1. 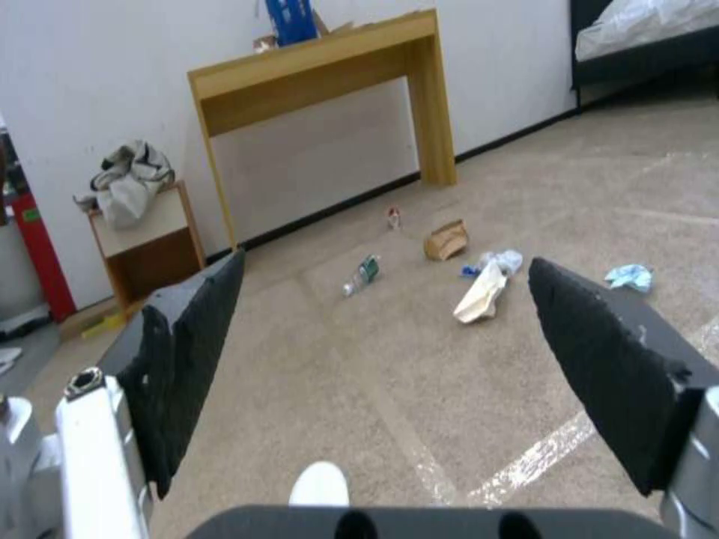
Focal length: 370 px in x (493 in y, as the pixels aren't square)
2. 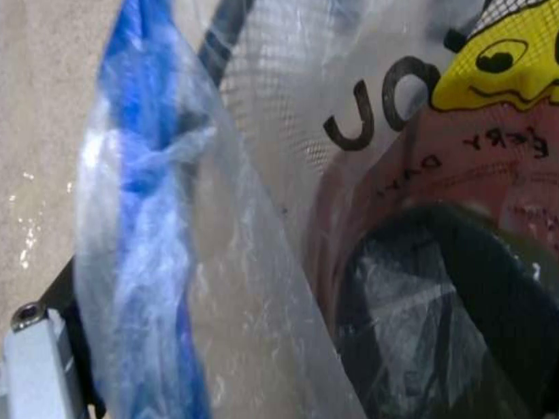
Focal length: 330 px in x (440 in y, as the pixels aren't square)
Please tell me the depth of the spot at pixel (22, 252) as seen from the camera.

0.41 meters

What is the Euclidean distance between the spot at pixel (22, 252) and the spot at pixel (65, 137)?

0.12 meters

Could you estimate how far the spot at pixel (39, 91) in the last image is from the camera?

0.48 meters

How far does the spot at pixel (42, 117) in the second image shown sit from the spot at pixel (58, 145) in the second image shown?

0.05 meters

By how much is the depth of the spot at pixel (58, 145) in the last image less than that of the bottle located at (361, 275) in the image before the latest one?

0.95 meters

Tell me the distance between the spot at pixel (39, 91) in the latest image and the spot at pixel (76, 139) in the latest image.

0.11 meters

